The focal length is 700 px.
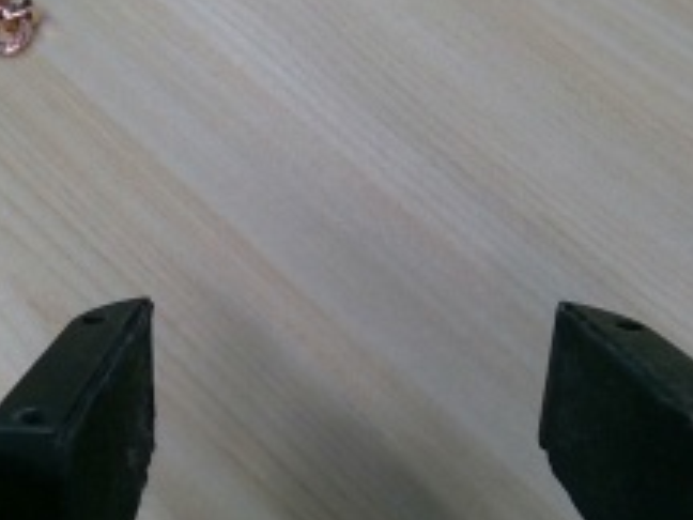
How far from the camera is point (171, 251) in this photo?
0.469 ft

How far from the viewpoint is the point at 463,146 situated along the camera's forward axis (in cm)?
15.3

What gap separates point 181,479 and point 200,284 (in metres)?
0.039

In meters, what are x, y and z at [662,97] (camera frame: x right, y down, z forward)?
(0.067, -0.035, 0.159)

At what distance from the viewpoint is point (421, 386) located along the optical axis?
0.451ft

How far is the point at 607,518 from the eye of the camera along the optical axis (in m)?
0.087

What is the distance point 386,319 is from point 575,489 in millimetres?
55

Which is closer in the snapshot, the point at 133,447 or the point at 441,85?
the point at 133,447

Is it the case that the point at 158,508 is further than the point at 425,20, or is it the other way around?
the point at 425,20

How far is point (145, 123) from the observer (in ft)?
0.496

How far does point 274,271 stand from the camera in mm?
143

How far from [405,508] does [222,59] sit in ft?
0.337

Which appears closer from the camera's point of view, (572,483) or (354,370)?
(572,483)

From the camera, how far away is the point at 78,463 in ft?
0.218

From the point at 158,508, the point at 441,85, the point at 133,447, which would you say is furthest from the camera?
the point at 441,85

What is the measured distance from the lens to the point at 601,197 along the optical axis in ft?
0.495

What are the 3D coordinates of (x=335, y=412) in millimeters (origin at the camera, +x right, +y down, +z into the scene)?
(-2, 30, 135)

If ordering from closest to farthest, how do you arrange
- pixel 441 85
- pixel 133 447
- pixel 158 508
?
pixel 133 447
pixel 158 508
pixel 441 85

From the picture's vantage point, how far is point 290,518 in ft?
0.424

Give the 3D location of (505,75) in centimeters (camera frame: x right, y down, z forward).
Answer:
(3.4, -4.0, 15.8)

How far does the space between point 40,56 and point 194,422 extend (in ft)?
0.296

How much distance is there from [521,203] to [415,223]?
0.022 metres

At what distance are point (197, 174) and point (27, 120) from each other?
4.1 centimetres
